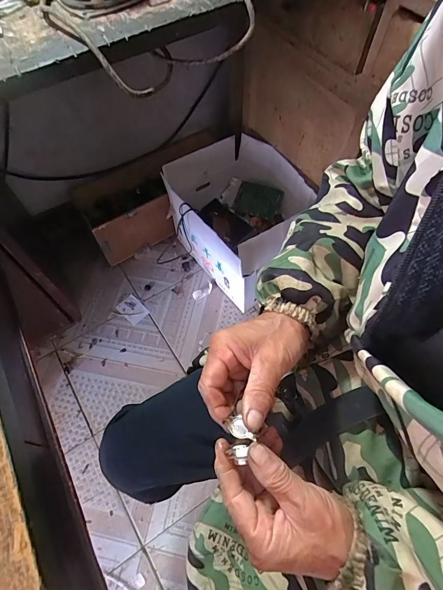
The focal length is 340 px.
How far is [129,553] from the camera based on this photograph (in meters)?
0.84

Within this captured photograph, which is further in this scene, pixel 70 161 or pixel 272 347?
pixel 70 161

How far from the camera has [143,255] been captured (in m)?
1.32

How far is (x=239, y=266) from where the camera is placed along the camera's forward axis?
2.986 ft

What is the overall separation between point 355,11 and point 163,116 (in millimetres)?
800

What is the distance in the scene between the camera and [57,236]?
123.1cm

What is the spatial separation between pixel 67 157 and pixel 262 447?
1.19 metres

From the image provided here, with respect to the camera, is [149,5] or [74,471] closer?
[149,5]

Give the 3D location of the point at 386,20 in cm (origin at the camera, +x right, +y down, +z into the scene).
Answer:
(28.0, -46.7, 58.1)

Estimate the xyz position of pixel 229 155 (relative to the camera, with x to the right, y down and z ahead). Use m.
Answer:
(0.029, -0.489, 1.201)

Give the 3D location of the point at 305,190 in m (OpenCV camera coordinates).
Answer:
(0.252, -0.317, 1.034)

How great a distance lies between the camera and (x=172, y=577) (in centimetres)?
81.8

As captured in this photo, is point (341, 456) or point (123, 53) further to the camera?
point (123, 53)

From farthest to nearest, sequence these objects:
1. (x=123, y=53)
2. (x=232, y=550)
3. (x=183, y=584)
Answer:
1. (x=183, y=584)
2. (x=232, y=550)
3. (x=123, y=53)

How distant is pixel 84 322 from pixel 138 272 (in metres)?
0.26

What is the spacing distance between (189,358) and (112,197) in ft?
2.31

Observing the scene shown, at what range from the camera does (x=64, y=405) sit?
3.378ft

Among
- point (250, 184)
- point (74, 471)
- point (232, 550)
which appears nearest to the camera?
point (232, 550)

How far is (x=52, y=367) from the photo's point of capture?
1.09 meters

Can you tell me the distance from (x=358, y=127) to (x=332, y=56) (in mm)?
153

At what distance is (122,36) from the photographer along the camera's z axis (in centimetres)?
38.8

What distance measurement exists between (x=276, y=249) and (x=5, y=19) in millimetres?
713

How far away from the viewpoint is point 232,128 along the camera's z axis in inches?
51.42
